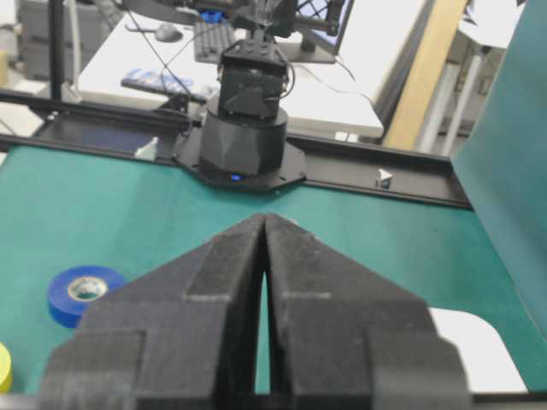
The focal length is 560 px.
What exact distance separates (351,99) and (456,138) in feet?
5.909

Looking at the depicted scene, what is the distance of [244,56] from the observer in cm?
72.1

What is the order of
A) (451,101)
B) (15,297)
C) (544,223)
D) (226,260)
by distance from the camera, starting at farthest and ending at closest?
1. (451,101)
2. (544,223)
3. (15,297)
4. (226,260)

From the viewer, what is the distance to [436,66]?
240.9cm

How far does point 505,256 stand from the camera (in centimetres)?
72.7

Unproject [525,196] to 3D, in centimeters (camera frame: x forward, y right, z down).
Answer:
(70.0, 32.1, -2.1)

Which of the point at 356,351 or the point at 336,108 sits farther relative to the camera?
the point at 336,108

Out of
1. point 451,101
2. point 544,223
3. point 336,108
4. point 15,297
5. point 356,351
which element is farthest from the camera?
point 451,101

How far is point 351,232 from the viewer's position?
2.420 ft

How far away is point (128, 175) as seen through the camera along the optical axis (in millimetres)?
771

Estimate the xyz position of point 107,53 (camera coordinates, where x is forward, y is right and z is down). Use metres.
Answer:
(1.349, -0.400, -0.389)

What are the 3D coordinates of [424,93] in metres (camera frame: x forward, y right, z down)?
(2.464, 0.680, -0.532)

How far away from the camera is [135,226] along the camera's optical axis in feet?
2.179

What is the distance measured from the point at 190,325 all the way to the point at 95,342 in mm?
13

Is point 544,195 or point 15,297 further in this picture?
point 544,195

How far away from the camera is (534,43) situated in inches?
28.55

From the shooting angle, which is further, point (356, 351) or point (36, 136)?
point (36, 136)

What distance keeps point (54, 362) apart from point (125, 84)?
1187 mm

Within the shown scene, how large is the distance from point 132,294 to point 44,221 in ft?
1.973

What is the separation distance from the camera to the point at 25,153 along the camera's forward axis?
30.44 inches

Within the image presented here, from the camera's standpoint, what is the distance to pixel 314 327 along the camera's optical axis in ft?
0.265

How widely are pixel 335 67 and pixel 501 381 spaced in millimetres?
1305

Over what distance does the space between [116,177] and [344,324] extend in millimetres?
718
